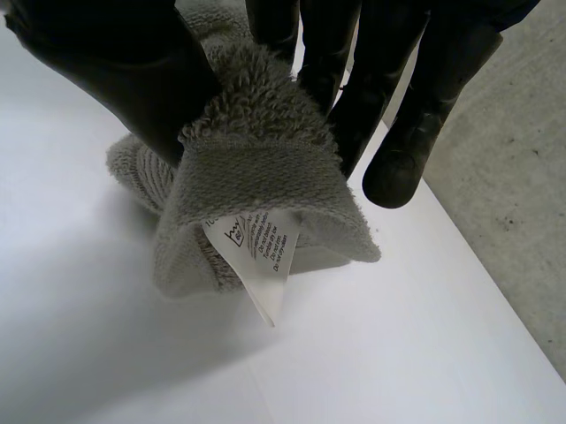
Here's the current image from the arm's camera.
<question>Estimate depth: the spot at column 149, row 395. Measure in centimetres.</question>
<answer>~25.8 centimetres.</answer>
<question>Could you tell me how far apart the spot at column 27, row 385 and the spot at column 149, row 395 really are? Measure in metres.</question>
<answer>~0.078 metres.</answer>
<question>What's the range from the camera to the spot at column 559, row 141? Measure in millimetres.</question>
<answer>~527 millimetres.</answer>
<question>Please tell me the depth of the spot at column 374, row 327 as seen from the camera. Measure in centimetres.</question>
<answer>~39.4 centimetres.</answer>
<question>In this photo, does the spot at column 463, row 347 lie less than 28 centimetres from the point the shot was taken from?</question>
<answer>No.</answer>
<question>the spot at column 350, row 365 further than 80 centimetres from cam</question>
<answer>No.</answer>
